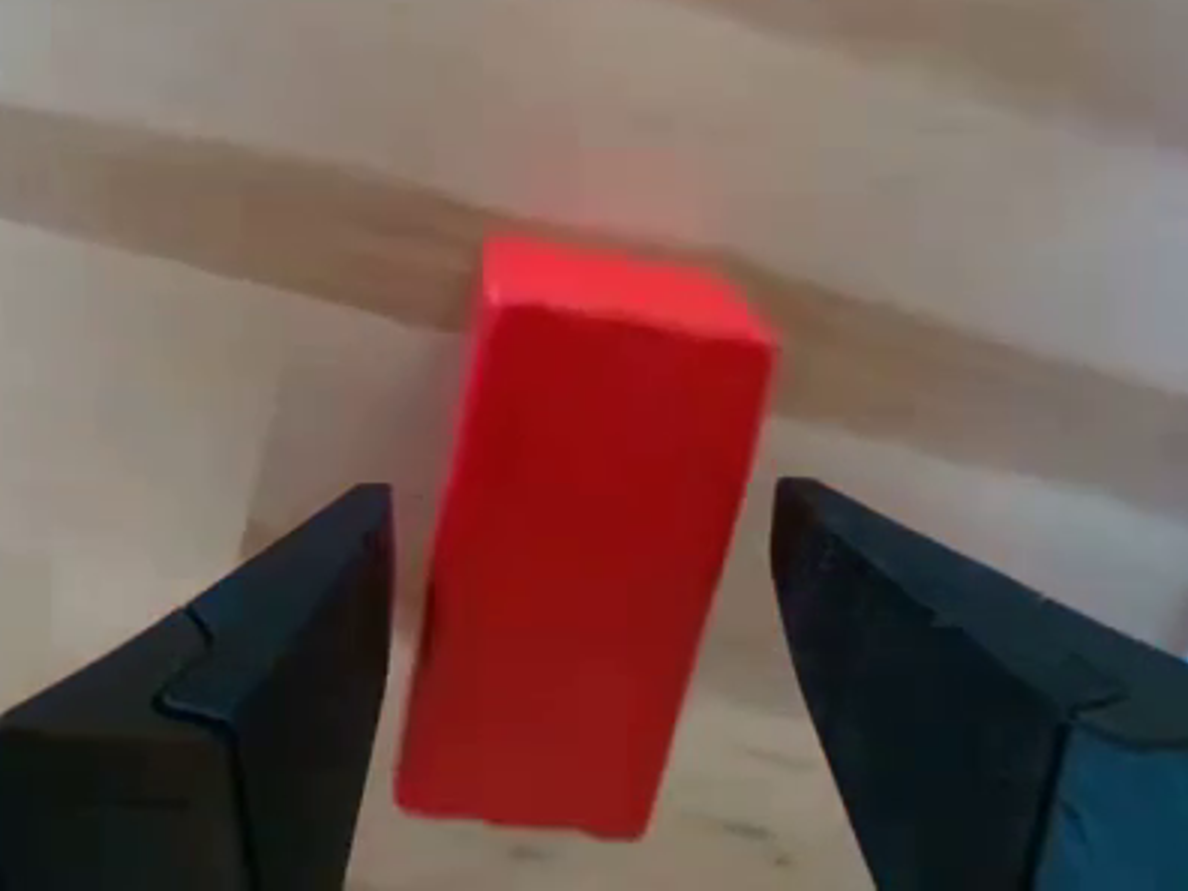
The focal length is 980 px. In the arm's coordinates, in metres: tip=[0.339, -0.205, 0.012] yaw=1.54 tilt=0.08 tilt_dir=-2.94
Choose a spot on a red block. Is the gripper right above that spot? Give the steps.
Red block: at (625, 352)
Where the gripper would land: (596, 518)
Gap right in the picture ≈ 0.001 m
Gap up in the picture ≈ 0.022 m
Picture right, in the arm's axes = (cos(yaw), sin(yaw)) = (cos(1.54), sin(1.54)) = (0.031, 1.000)
Picture up, in the arm's axes = (-sin(yaw), cos(yaw)) = (-1.000, 0.031)
Move = gap right * picture right + gap up * picture up = 0.001 * (0.031, 1.000) + 0.022 * (-1.000, 0.031) = (-0.022, 0.002) m
Goal = tip + move = (0.339, -0.205) + (-0.022, 0.002) = (0.317, -0.203) m
Distance to move = sqrt((-0.022)^2 + 0.002^2) = 0.022 m
Lined up (within 0.02 m)? 0.022 >= 0.02, so no
